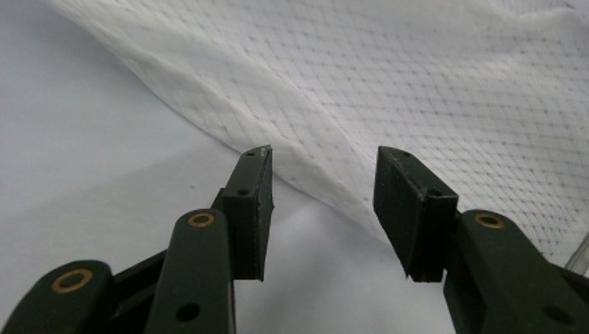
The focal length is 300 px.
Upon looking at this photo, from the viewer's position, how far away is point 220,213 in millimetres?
70

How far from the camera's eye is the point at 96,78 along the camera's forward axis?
11.3cm

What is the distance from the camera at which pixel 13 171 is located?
3.75 inches

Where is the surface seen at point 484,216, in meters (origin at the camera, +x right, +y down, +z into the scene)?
(0.044, 0.011, 0.069)

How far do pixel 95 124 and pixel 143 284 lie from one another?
2.87 inches

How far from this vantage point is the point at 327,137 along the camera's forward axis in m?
0.14

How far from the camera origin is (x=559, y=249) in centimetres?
17.2

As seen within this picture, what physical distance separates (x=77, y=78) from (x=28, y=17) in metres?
0.03

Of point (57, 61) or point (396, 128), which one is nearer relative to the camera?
point (57, 61)

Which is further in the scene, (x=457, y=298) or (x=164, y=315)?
(x=457, y=298)

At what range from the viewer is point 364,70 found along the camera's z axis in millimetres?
166

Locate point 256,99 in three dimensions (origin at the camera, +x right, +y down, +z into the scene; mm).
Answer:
(-17, -31, 137)

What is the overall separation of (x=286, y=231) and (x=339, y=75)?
8.7cm

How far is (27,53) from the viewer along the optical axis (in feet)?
0.35

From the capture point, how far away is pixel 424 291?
0.14m

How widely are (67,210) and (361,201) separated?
0.357 ft

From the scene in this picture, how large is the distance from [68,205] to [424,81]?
0.18m

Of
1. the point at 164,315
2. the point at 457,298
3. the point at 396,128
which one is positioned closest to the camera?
the point at 164,315

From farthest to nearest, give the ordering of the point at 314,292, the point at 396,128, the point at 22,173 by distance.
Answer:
1. the point at 396,128
2. the point at 314,292
3. the point at 22,173

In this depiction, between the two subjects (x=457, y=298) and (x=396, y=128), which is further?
(x=396, y=128)

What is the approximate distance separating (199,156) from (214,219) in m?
0.06

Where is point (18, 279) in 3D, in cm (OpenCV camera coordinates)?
(-8.1, 3.3, 8.8)

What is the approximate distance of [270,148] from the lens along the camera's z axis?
3.94 inches
